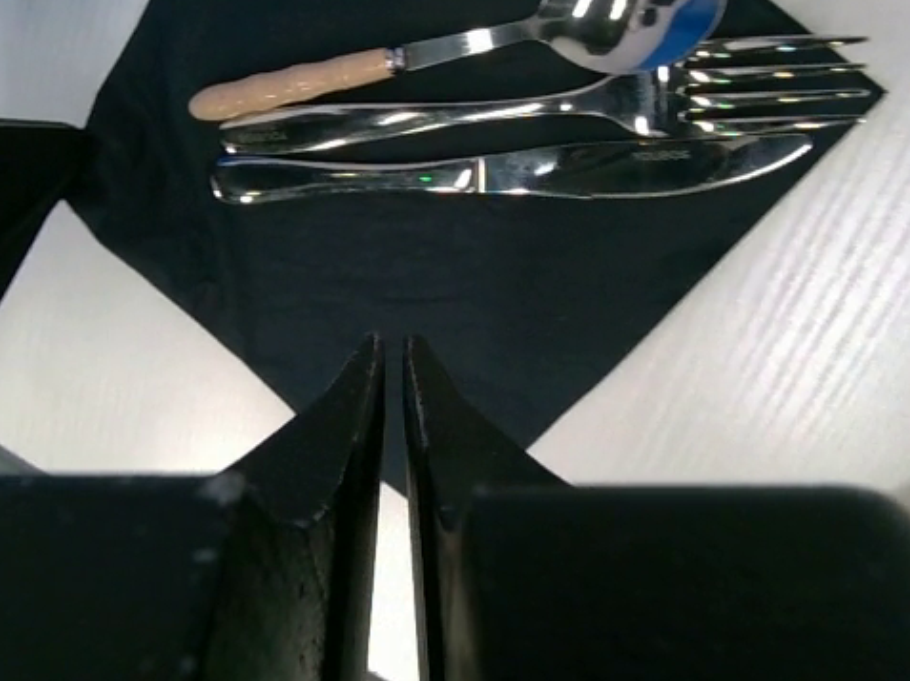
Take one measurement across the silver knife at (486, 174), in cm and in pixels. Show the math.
Actual size ≈ 18.4 cm
Edges: (212, 186), (788, 162)
Size in the image = √((788 − 212)² + (186 − 162)²) = 576 px
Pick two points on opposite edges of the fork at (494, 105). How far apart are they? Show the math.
Actual size ≈ 17.8 cm
Edges: (223, 126), (797, 82)
Size in the image = √((797 − 223)² + (126 − 82)²) = 576 px
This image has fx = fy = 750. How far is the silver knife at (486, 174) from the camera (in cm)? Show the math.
Depth = focal length × actual size ÷ size in the image = 750 × 18.4 ÷ 576 = 24.0 cm
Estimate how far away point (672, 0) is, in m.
0.185
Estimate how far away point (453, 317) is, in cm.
24.9
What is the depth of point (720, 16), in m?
0.199
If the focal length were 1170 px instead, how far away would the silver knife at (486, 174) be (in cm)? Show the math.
Depth = focal length × actual size ÷ size in the image = 1170 × 18.4 ÷ 576 = 37.4 cm
